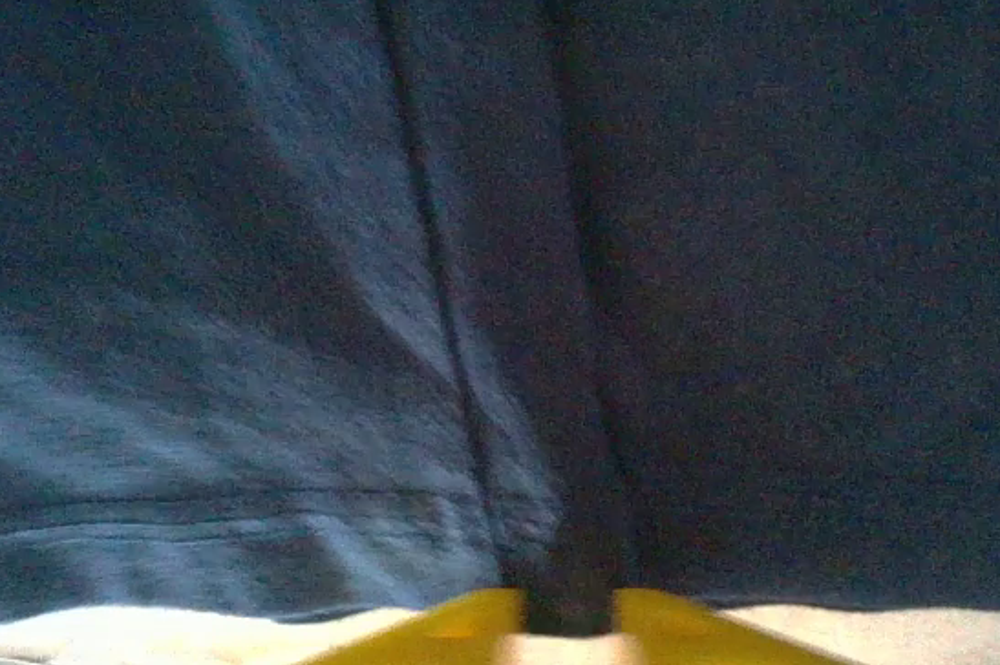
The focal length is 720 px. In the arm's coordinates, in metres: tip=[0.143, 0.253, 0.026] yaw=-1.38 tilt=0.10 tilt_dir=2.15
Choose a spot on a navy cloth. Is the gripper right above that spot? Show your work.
Navy cloth: pixel (565, 258)
Where the gripper would land: (571, 581)
Gap right in the picture ≈ 0.000 m
Gap up in the picture ≈ 0.046 m
Picture right, in the arm's axes = (cos(yaw), sin(yaw)) = (cos(-1.38), sin(-1.38)) = (0.190, -0.982)
Picture up, in the arm's axes = (-sin(yaw), cos(yaw)) = (0.982, 0.190)
Move = gap right · picture right + gap up · picture up = 0.000 · (0.190, -0.982) + 0.046 · (0.982, 0.190) = (0.045, 0.009) m
Goal = tip + move = (0.143, 0.253) + (0.045, 0.009) = (0.188, 0.262) m
Length of the move = √(0.045² + 0.009²) = 0.046 m
Lined up (within 0.02 m)? 0.046 ≥ 0.02, so no
